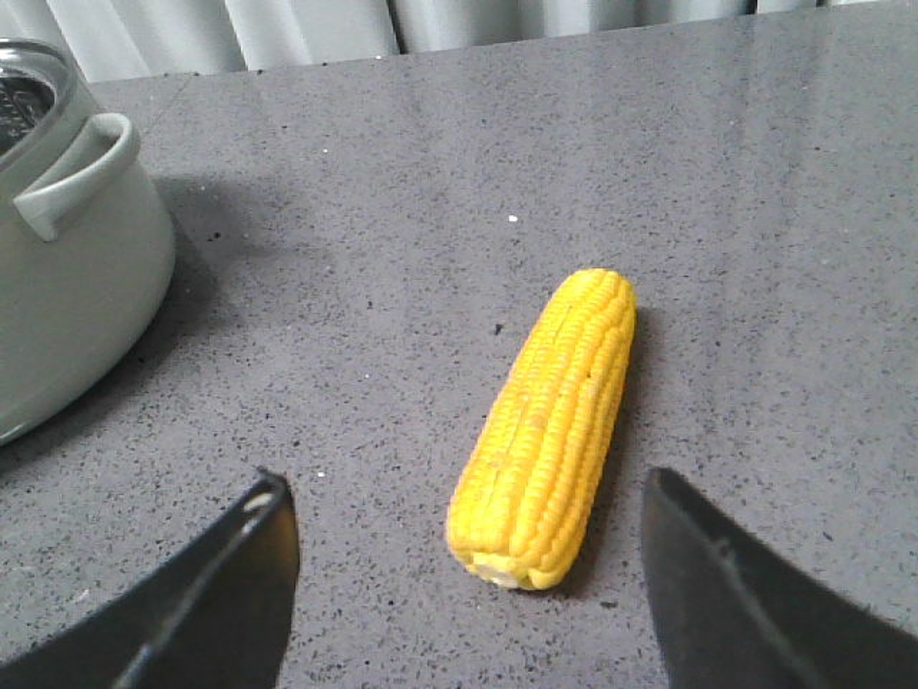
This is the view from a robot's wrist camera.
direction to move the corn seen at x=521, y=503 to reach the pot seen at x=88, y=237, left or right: left
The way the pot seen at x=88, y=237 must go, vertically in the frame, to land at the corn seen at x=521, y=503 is down.
